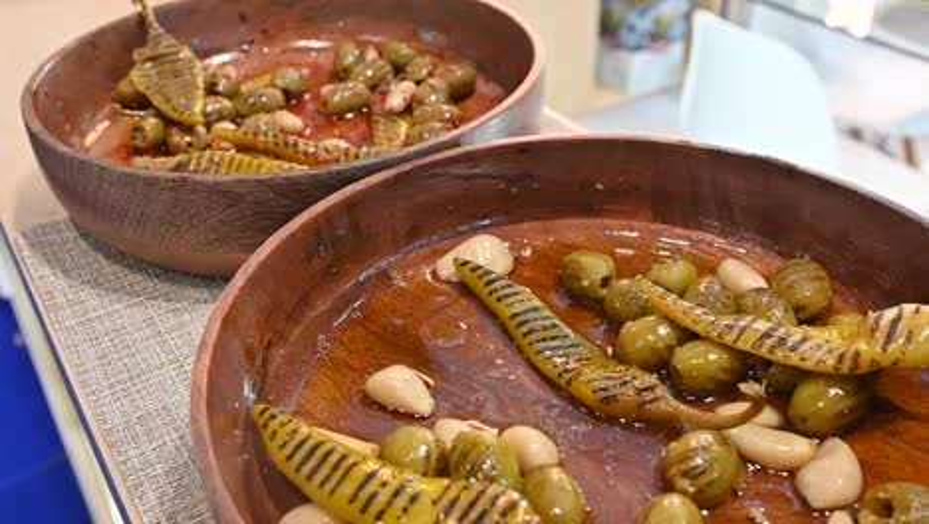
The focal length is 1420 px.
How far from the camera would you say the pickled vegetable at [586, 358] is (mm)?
434 mm.
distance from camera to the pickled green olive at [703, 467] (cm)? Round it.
39 cm.
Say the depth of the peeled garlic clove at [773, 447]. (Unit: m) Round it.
0.40 m.
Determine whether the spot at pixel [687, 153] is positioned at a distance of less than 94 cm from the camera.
Yes.
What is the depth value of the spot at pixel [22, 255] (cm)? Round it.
57 cm.
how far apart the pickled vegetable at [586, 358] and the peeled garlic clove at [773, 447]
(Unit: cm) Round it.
6 cm.
